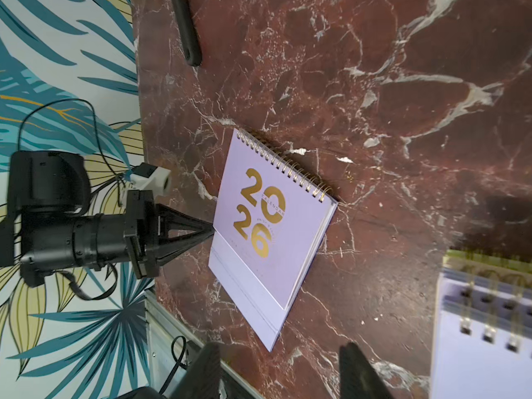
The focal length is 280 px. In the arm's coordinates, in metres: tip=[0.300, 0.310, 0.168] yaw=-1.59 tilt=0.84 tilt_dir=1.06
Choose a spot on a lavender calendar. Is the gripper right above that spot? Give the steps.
Lavender calendar: at (275, 205)
Where the gripper would land: (430, 255)
Error right in the image ≈ -0.152 m
Error up in the image ≈ 0.021 m
Image right, in the arm's axes = (cos(yaw), sin(yaw)) = (cos(-1.59), sin(-1.59)) = (-0.019, -1.000)
Image up, in the arm's axes = (-sin(yaw), cos(yaw)) = (1.000, -0.019)
Move = error right × image right + error up × image up = -0.152 × (-0.019, -1.000) + 0.021 × (1.000, -0.019) = (0.024, 0.152) m
New position = tip + move = (0.300, 0.310) + (0.024, 0.152) = (0.324, 0.462) m
Distance to move = √(0.024² + 0.152²) = 0.154 m
Lined up (within 0.02 m)? 0.154 ≥ 0.02, so no
